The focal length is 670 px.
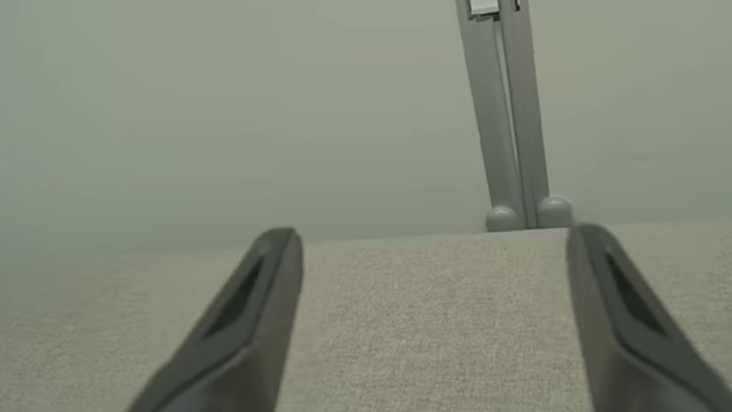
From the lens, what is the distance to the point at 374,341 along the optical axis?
0.379 m

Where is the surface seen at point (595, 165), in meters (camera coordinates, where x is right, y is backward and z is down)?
(0.247, -0.703, -0.043)

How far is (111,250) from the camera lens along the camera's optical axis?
91.5 centimetres

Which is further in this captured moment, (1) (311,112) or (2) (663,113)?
(1) (311,112)

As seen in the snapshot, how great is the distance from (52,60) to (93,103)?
6.5cm

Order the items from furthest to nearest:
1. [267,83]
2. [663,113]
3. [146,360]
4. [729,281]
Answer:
[267,83] > [663,113] > [146,360] > [729,281]

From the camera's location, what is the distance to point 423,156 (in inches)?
29.59

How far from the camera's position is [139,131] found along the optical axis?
32.32 inches

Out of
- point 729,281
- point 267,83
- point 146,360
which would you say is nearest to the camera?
point 729,281

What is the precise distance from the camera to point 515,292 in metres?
0.394

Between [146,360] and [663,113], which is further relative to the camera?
[663,113]

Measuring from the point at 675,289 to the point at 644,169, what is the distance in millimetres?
356

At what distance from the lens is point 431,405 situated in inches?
12.60

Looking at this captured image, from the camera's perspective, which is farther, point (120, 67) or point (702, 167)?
point (120, 67)

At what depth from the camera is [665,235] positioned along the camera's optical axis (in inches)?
16.59

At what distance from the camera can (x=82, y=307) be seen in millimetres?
495

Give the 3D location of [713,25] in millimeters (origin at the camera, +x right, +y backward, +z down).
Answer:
(320, -589, -166)

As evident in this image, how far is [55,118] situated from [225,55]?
24.9 centimetres

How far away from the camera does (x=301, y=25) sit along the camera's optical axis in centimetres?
71.4

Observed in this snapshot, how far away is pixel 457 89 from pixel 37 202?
578 millimetres

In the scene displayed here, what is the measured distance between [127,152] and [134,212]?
0.084m

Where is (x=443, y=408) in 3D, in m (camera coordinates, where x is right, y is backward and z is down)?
(0.037, -0.316, 0.096)

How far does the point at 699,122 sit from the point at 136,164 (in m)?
0.646
